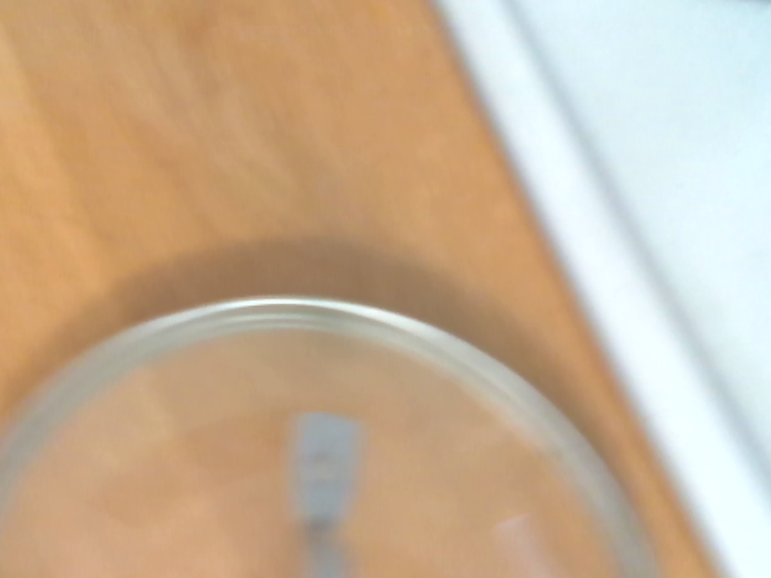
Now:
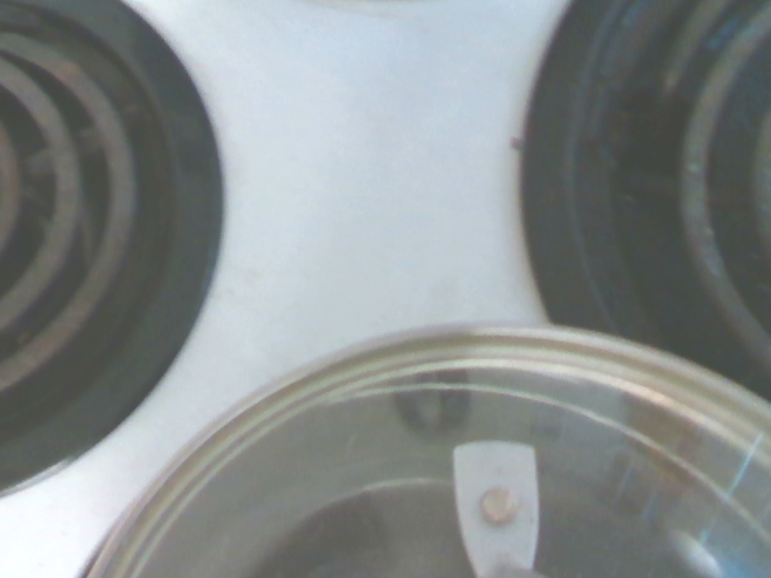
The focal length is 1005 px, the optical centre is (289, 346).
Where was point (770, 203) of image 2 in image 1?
out of view
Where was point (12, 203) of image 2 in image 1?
out of view
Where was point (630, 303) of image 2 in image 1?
out of view
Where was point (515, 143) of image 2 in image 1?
out of view
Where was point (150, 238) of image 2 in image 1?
out of view
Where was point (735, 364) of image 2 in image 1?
out of view
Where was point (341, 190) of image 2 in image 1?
out of view
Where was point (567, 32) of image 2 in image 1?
out of view
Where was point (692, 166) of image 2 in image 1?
out of view
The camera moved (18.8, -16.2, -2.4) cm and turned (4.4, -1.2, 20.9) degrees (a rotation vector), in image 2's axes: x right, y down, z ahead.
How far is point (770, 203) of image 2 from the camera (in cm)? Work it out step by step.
Match in image 1: out of view, so can't triangulate
Depth ≈ 28.4 cm
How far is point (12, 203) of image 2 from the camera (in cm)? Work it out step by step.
Match in image 1: out of view, so can't triangulate
Depth ≈ 30.8 cm
